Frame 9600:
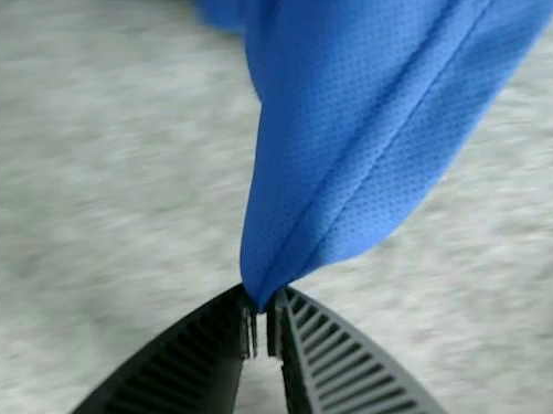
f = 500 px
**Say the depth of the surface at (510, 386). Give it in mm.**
249 millimetres

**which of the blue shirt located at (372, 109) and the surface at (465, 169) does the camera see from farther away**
the surface at (465, 169)

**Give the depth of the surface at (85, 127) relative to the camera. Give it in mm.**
209 millimetres

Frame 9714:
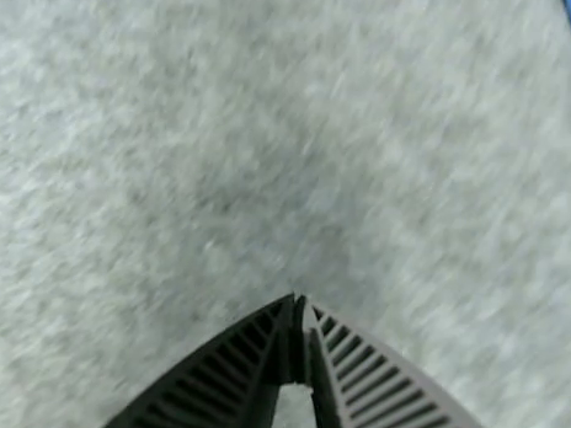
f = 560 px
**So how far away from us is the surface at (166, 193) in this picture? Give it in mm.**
160 millimetres

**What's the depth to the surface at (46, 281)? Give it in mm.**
150 millimetres

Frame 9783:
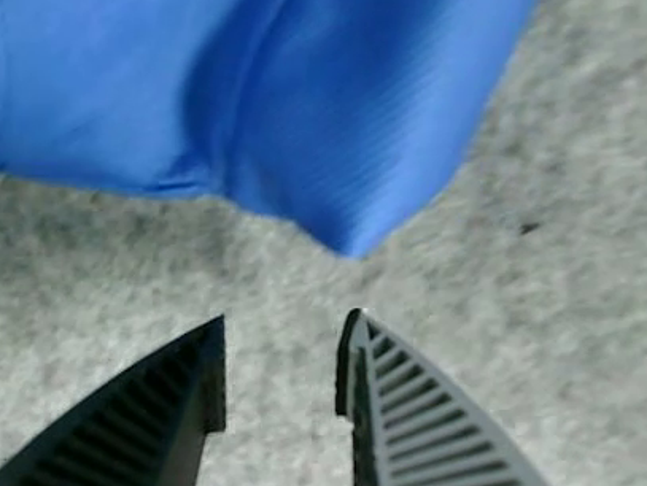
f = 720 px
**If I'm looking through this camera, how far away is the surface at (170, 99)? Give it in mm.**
131 millimetres

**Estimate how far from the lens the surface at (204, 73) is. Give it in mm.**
130 millimetres

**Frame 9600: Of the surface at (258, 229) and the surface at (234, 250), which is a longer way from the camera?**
the surface at (234, 250)

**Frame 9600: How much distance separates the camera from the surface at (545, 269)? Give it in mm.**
229 millimetres

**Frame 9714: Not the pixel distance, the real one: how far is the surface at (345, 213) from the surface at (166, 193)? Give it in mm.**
51 millimetres

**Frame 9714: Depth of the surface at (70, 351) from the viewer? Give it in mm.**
145 millimetres

